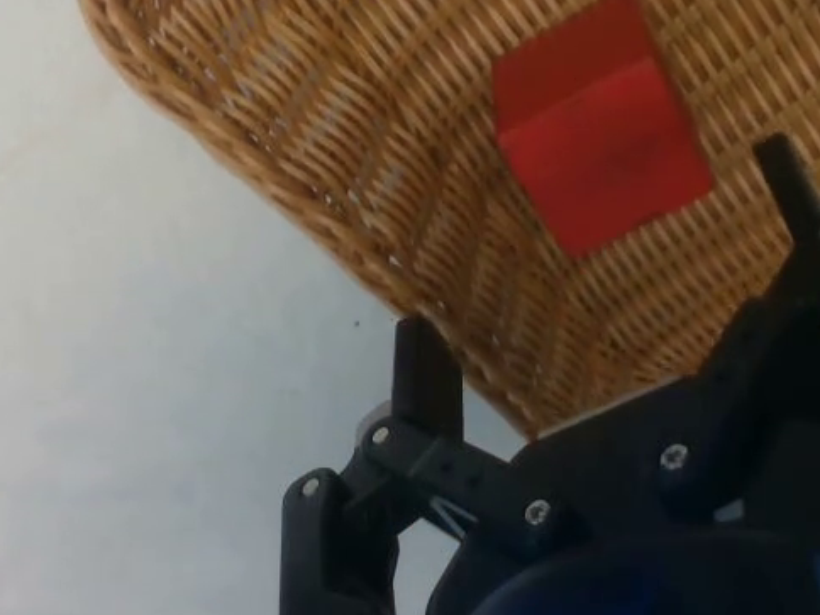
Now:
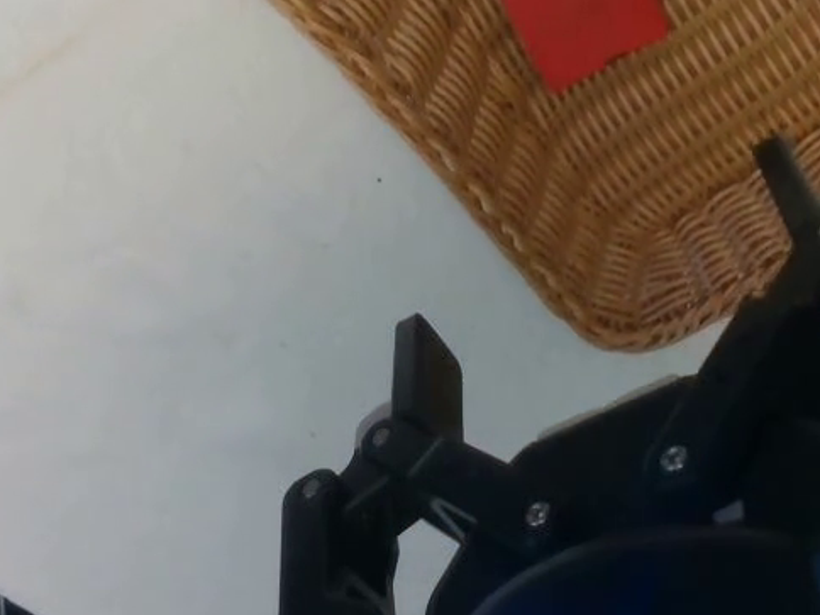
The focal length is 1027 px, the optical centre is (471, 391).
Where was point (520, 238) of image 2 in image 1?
[529, 404]
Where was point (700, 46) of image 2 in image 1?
[738, 179]
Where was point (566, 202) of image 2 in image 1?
[580, 351]
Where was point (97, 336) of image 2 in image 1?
[33, 492]
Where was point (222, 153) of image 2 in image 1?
[170, 298]
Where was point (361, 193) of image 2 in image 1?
[336, 337]
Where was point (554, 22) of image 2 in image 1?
[572, 182]
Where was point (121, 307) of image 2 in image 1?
[59, 462]
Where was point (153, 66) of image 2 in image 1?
[81, 208]
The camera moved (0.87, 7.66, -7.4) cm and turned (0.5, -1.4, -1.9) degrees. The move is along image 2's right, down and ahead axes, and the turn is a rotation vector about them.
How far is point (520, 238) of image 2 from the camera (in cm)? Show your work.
In image 1: (529, 404)
Lens distortion: small
With the camera's turn undone = (529, 404) rotated by (-0.5, 1.4, 1.9) degrees = (554, 415)
Disparity in y = 415 - 238 = 177 px
Pixels from centre = 415 - 391 = 24 px
Depth = (focal length * move down - pixels from centre * move ahead) / disparity = (1027 * 7.66 - 24 * (-7.4)) / 177 = (7866.82 - (-177.6)) / 177 = 8044.42 / 177 = 45.4 cm
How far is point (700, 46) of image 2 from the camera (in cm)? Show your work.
In image 1: (738, 179)
Lens distortion: small
With the camera's turn undone = (738, 179) rotated by (-0.5, 1.4, 1.9) degrees = (771, 196)
Disparity in y = 196 - 46 = 150 px
Pixels from centre = 196 - 391 = -195 px
Depth = (focal length * move down - pixels from centre * move ahead) / disparity = (1027 * 7.66 - (-195) * (-7.4)) / 150 = (7866.82 - 1443) / 150 = 6423.82 / 150 = 42.8 cm
